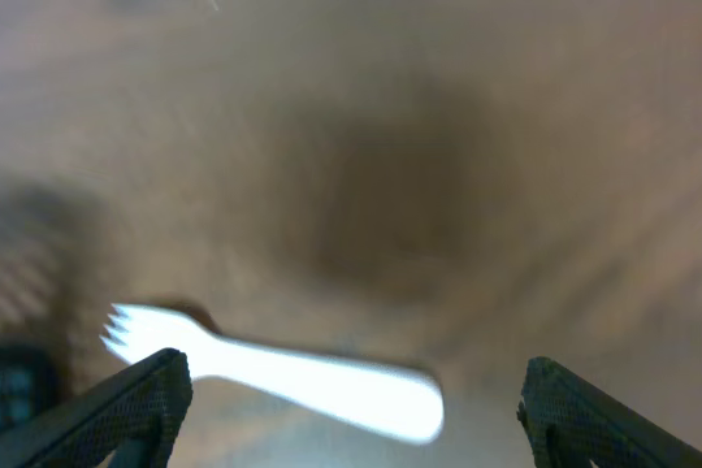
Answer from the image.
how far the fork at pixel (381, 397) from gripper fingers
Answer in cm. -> around 9.7cm
